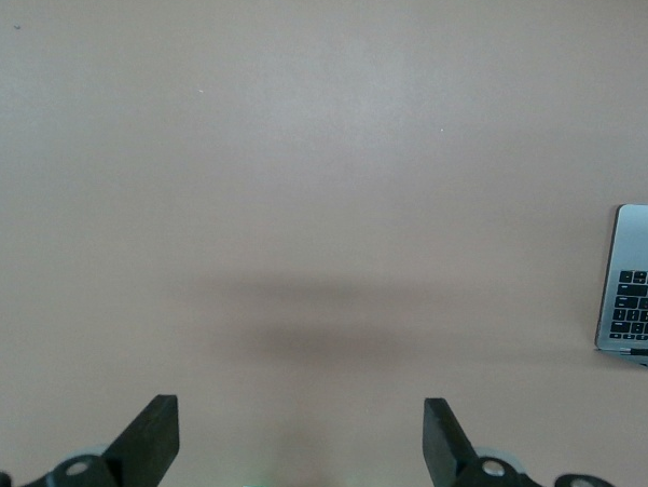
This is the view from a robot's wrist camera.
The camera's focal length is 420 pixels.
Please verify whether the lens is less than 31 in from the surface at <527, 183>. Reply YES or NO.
YES
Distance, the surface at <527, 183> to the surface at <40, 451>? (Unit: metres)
0.844 m
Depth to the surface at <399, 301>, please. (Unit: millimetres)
598 mm
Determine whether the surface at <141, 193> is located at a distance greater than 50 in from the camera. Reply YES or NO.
NO
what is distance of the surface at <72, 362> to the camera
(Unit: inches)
25.0 in
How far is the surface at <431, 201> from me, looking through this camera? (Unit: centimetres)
57.4 cm
